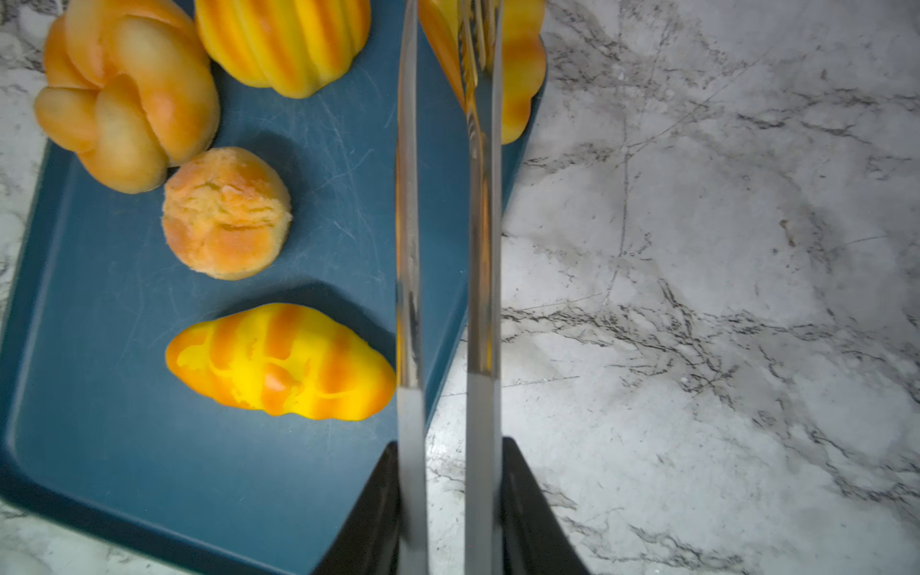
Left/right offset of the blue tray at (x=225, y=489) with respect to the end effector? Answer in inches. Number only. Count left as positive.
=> 6.0
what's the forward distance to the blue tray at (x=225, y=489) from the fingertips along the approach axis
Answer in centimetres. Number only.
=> 7.1
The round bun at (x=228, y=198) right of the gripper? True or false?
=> False.
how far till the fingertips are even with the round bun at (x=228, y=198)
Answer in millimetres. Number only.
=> 101
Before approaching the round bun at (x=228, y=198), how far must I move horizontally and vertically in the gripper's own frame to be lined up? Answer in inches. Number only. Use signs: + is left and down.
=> 4.5, -1.9
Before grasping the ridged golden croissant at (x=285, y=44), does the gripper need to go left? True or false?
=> True.
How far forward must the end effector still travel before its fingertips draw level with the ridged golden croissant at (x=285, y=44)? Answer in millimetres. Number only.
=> 130
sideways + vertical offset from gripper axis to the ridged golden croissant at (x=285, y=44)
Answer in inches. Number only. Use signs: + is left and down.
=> 3.3, -4.5
